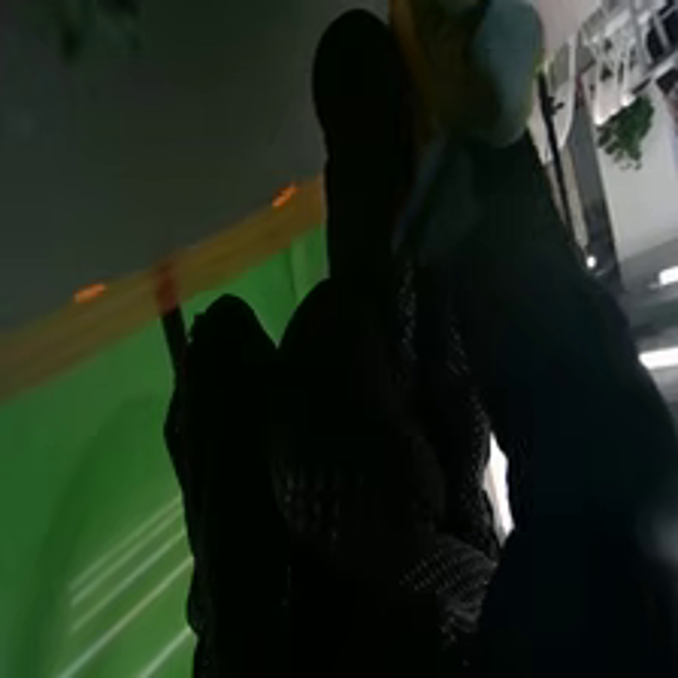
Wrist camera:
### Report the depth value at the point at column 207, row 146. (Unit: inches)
~7.2 in

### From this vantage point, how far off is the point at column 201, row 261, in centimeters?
~32.2 cm

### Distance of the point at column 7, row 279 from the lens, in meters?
~0.171 m

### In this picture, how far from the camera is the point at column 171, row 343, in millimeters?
~388 mm

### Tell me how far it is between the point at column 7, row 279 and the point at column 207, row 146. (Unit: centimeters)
~10.5 cm

